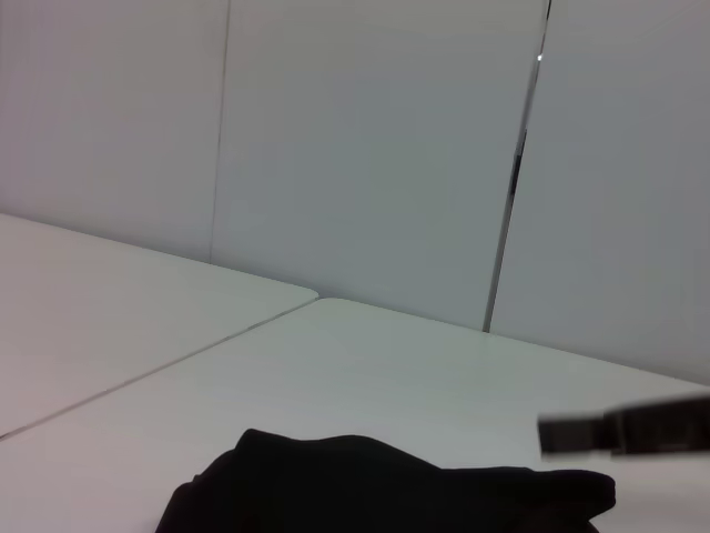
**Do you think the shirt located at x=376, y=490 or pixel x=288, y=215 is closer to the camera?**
The shirt located at x=376, y=490

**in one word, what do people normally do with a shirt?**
wear

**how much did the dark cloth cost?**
can't tell from a photo

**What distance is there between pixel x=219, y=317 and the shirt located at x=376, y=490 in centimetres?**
Approx. 36.1 cm

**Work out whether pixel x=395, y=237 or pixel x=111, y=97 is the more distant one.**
Pixel x=111, y=97

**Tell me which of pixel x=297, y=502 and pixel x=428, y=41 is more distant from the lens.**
Pixel x=428, y=41

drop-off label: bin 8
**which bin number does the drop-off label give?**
bin 8

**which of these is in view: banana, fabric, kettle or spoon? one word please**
fabric

